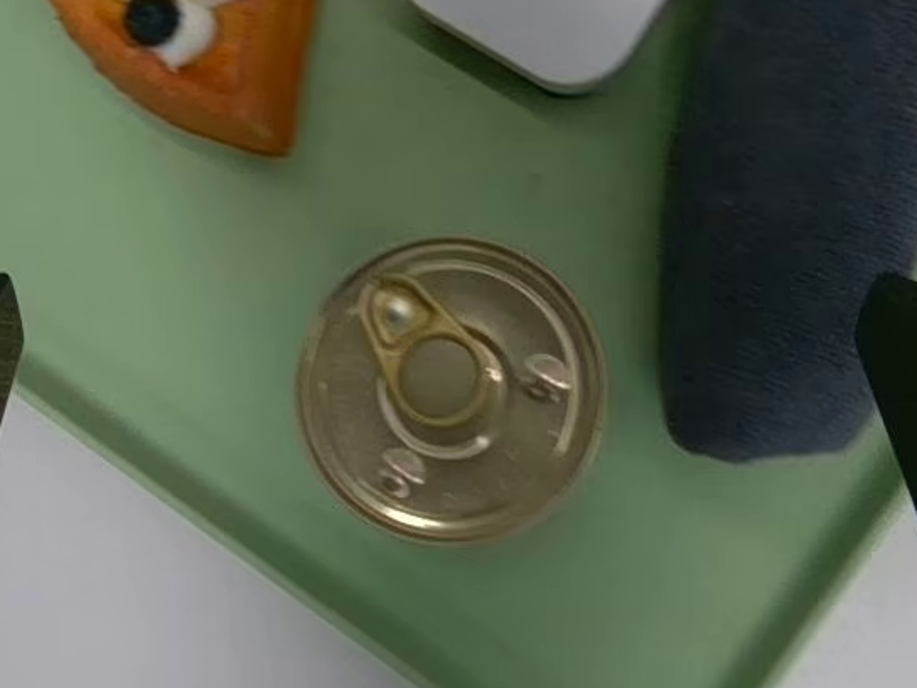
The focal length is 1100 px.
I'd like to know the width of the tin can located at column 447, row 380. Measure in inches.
2.6 in

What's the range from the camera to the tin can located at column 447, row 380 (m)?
0.235 m

